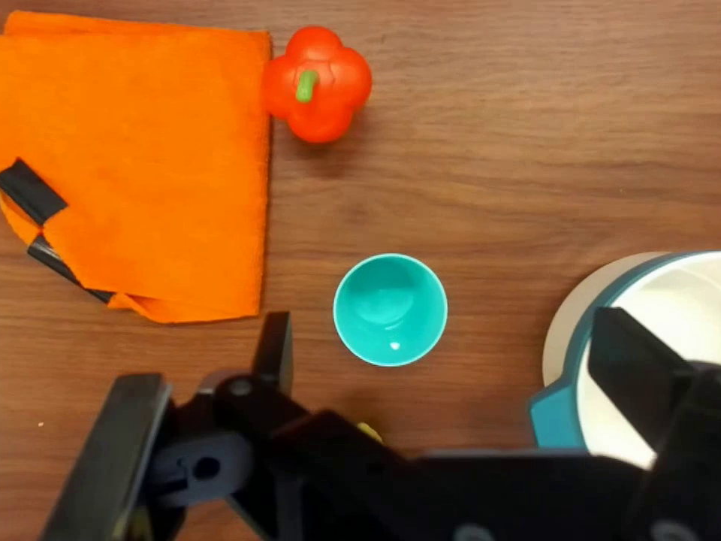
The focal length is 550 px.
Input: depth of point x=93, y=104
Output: 11.2 inches
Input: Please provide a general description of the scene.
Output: A wooden surface is viewed from above, holding a folded orange cloth, a red toy pepper with a green stem, and a round turquoise cup. A white container with a teal rim is partly visible at the right. Dark parts of a gripper extend across the lower portion of the view.
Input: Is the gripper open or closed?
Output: The gripper is open.
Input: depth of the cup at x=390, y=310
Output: 12.3 inches
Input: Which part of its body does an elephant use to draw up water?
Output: Its trunk
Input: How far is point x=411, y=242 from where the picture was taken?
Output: 12.2 inches
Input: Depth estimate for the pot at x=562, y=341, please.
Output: 11.2 inches
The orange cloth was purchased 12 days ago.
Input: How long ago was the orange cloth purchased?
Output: 12 days ago
